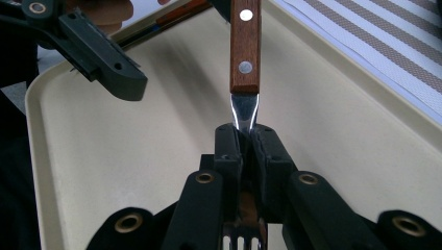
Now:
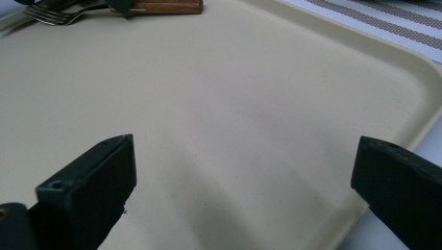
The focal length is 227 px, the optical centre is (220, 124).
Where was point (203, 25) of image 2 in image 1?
[299, 110]
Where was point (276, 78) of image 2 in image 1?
hidden
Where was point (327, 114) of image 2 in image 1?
out of view
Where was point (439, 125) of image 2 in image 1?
out of view
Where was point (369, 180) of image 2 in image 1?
on the gripper
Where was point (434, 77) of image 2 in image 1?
out of view
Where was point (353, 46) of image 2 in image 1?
out of view
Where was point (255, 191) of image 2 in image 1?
out of view
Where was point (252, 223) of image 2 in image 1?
out of view
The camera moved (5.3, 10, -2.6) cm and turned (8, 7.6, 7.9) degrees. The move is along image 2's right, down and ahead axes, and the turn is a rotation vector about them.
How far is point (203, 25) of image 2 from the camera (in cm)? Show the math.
Match in image 1: (299, 110)
Lens distortion: small
Corrected for the turn = (299, 110) rotated by (-8, -7.6, -7.9) degrees = (266, 133)
Parallax in y = 133 - 25 = 108 px
Pixels from centre = 133 - 124 = 9 px
Depth = (focal length * move down - pixels from centre * move ahead) / parallax = (227 * 10 - 9 * (-2.6)) / 108 = (2270 - (-23.4)) / 108 = 2293.4 / 108 = 21.2 cm
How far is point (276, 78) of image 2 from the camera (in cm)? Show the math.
Match in image 1: hidden, so can't triangulate
Depth ≈ 16.4 cm
